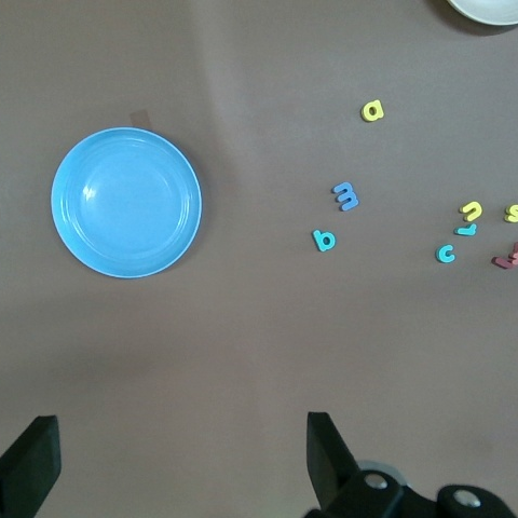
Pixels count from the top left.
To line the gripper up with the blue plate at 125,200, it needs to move 0.11 m left.
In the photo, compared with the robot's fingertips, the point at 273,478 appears lower.
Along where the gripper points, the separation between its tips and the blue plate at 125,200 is 0.42 m.
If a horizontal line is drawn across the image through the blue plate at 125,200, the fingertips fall below it.
